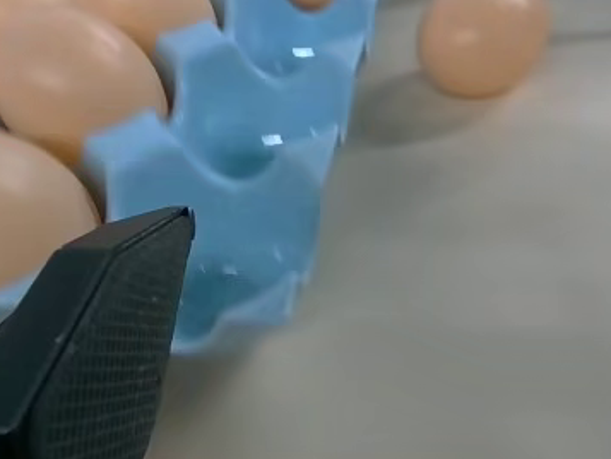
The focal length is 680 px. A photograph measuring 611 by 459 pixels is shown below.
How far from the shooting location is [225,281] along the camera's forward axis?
0.16 m

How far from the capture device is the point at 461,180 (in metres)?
0.20

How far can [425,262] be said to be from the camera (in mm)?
174

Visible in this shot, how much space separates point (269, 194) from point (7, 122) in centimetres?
7.1

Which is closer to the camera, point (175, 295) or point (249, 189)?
point (175, 295)

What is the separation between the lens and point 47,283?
2.90 inches

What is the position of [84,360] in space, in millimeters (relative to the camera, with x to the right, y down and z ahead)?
(-21, 13, 68)

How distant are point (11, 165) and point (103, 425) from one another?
0.300ft

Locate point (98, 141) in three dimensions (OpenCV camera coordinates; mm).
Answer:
(-49, -21, 165)

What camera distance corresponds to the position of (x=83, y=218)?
0.16 m

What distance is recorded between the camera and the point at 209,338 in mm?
133

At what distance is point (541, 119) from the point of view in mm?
217

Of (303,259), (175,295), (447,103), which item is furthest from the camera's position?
(447,103)

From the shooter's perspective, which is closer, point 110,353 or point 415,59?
point 110,353

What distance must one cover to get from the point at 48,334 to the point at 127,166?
0.10m

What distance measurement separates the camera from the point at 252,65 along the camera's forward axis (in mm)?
202

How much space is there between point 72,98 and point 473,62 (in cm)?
12.2

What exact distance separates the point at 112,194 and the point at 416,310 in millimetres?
76

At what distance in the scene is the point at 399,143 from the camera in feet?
0.71

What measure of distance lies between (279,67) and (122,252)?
0.15m

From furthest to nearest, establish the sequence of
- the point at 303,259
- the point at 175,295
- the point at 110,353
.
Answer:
the point at 303,259 → the point at 175,295 → the point at 110,353

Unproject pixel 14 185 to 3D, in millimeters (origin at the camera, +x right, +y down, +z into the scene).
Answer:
(-60, -9, 146)

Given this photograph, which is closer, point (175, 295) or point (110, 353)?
point (110, 353)
